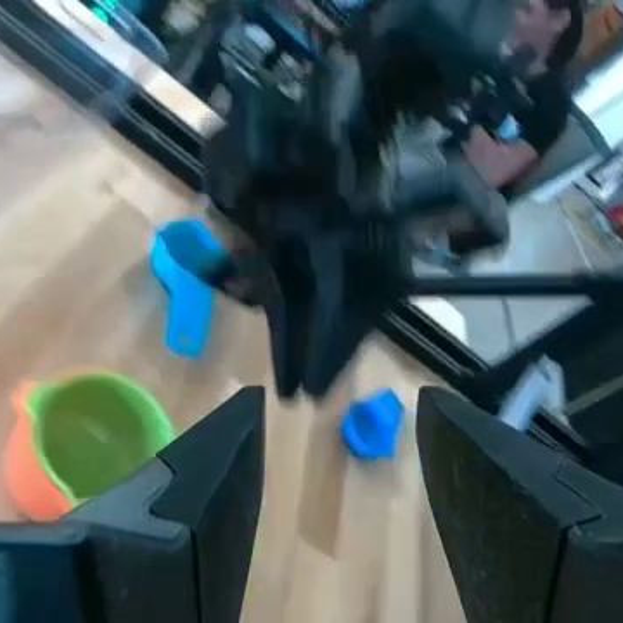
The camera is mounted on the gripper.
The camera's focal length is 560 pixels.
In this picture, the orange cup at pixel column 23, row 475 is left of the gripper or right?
Left!
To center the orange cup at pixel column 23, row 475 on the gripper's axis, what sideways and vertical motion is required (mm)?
Move 152mm left and 119mm down.
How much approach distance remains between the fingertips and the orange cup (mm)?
Something like 145mm.
